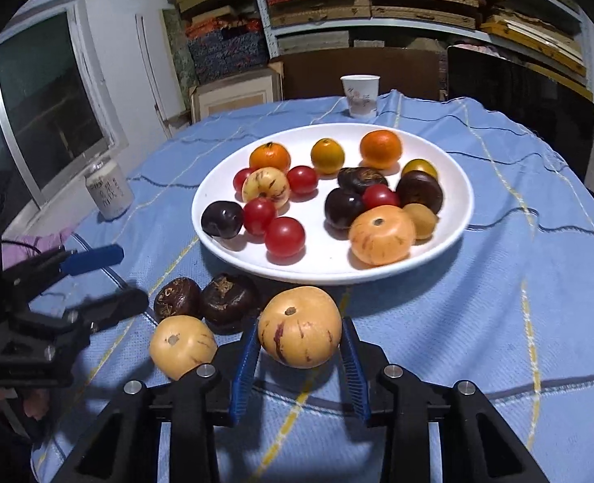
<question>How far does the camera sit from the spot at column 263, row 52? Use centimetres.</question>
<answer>117.9 cm</answer>
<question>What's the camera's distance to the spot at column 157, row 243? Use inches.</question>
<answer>9.5 in</answer>
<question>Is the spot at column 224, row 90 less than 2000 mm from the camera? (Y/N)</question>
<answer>Y</answer>
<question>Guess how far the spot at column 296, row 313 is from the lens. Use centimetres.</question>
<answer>10.6 cm</answer>
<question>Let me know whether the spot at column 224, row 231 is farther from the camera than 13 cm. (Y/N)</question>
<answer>Y</answer>
